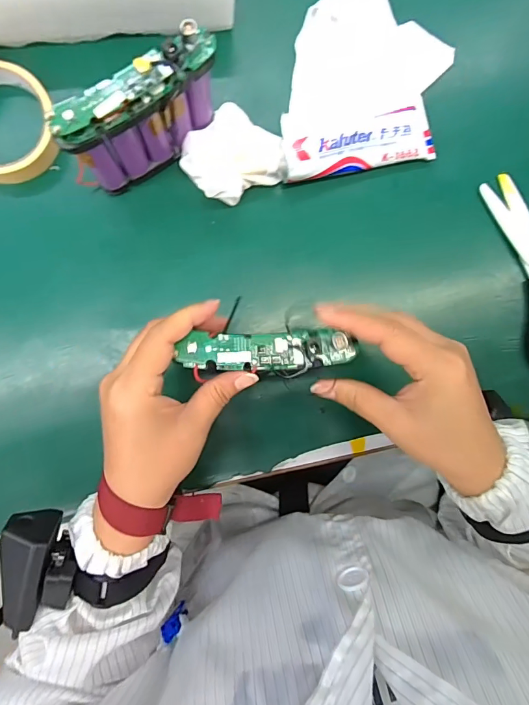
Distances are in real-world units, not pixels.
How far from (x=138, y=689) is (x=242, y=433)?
0.575 ft

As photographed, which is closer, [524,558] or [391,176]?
[524,558]

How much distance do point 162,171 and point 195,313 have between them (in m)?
0.167

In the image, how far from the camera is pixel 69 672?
9.86 inches

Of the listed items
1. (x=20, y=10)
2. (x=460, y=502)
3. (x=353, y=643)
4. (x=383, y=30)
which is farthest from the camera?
(x=383, y=30)

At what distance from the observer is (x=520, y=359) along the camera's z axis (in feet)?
1.177

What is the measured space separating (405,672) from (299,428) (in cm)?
17.2

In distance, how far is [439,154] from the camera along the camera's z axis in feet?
1.159

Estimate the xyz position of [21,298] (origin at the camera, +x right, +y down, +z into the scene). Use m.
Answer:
(-0.200, -0.044, 0.337)

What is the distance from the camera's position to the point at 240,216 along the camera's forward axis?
0.355 meters

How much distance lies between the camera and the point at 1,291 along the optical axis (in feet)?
1.101

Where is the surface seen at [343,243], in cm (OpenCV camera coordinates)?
(7.0, -9.6, 36.1)

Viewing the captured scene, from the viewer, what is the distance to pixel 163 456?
24.0 cm

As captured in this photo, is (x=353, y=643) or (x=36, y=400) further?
(x=36, y=400)

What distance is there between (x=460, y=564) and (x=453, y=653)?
70mm

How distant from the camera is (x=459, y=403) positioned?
0.767 feet

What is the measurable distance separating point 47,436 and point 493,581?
1.100ft

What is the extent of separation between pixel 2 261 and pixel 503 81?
1.517 ft

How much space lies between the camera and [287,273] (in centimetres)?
36.3

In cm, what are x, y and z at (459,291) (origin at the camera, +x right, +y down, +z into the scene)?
(17.0, -5.3, 35.7)

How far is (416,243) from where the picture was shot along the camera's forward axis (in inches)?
14.01

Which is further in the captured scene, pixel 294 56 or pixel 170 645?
pixel 294 56

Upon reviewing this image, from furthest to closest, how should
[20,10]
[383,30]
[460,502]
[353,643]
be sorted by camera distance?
[383,30] → [20,10] → [460,502] → [353,643]
